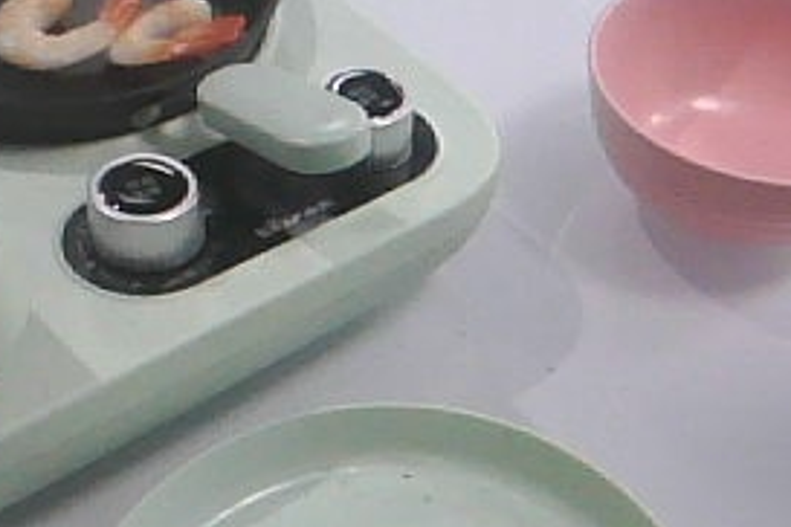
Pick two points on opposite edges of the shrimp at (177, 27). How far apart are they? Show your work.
True size: about 4.4 cm
Opposite edges: (116, 38), (242, 17)
Apparent size = sqrt((242 - 116)^2 + (38 - 17)^2) = 128 px
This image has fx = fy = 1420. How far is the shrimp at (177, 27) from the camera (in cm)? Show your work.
Distance from the camera = focal length * true size / apparent size = 1420 * 4.4 / 128 = 48.8 cm
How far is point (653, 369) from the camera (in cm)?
51.4
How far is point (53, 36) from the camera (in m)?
0.49
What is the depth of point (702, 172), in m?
0.51
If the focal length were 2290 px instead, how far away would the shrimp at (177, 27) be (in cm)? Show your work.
Distance from the camera = focal length * true size / apparent size = 2290 * 4.4 / 128 = 78.7 cm
